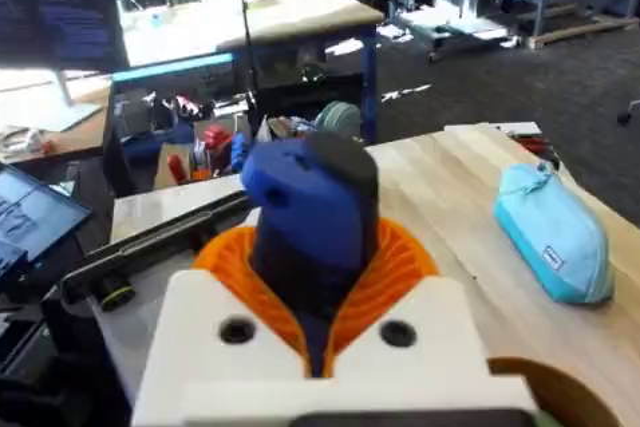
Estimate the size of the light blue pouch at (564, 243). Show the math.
Real span ≈ 22.6 cm
Opposite edges: (511, 167), (603, 299)
Span in pixels = √((603 − 511)² + (299 − 167)²) = 161 px
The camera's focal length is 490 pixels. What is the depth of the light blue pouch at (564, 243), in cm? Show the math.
Distance from the camera = focal length × real span ÷ span in pixels = 490 × 22.6 ÷ 161 = 68.8 cm
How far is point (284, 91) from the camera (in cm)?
229.7
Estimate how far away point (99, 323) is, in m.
0.28
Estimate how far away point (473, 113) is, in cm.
281.9
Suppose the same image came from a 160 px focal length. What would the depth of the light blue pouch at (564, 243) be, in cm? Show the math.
Distance from the camera = focal length × real span ÷ span in pixels = 160 × 22.6 ÷ 161 = 22.5 cm
